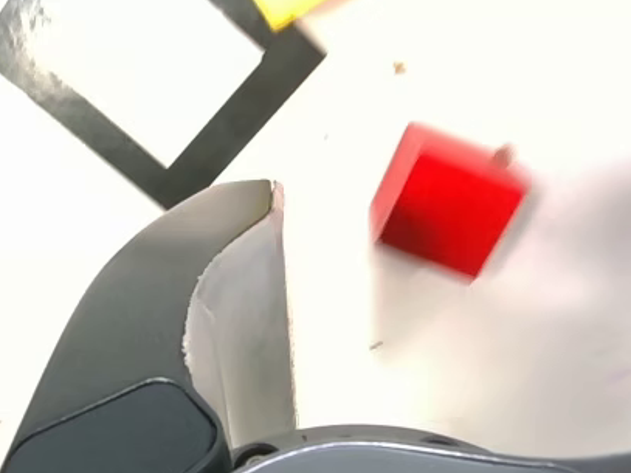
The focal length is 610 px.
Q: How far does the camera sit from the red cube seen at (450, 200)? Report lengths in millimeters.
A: 216 millimeters
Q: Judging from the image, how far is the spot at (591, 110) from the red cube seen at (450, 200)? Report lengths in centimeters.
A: 7.0 centimeters
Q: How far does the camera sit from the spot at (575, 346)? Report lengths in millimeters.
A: 279 millimeters
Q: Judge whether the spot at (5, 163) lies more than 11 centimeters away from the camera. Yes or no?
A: yes
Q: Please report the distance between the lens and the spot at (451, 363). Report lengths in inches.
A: 11.3 inches
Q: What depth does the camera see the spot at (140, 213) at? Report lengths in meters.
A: 0.261 meters
